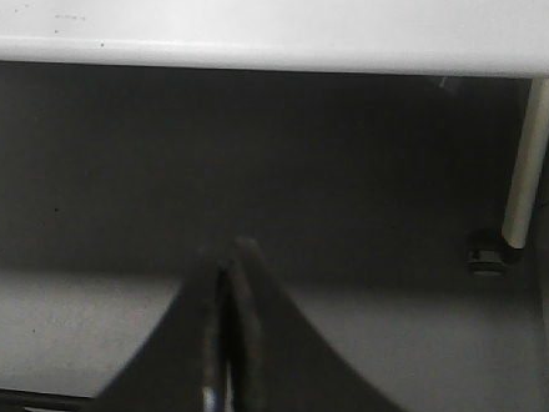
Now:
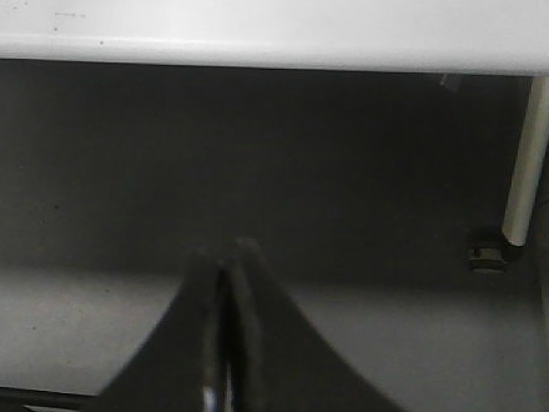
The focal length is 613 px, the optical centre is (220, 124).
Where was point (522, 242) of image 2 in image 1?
[521, 245]
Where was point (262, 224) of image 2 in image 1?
[262, 226]
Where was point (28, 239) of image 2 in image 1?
[27, 241]
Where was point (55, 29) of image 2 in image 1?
[56, 31]
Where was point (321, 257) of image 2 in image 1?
[321, 259]
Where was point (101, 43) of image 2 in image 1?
[102, 45]
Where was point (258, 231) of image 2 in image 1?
[258, 233]
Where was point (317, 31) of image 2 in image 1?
[317, 34]
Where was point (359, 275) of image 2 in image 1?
[359, 277]
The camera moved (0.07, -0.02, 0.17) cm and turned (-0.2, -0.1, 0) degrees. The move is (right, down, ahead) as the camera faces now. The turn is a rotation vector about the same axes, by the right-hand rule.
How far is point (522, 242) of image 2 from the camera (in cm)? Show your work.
Match in image 1: (521, 245)
Lens distortion: small
With the camera's turn undone = (521, 245) rotated by (0.2, 0.1, 0) degrees = (522, 243)
Parallax in y = 243 − 242 = 1 px, too small to triangulate
Estimated depth ≈ 99.7 cm
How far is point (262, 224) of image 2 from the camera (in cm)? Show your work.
Match in image 1: (262, 226)
Lens distortion: small
With the camera's turn undone = (262, 226) rotated by (0.2, 0.1, 0) degrees = (263, 224)
Parallax in x = 263 − 262 = 1 px, too small to triangulate
Estimated depth ≈ 111.6 cm
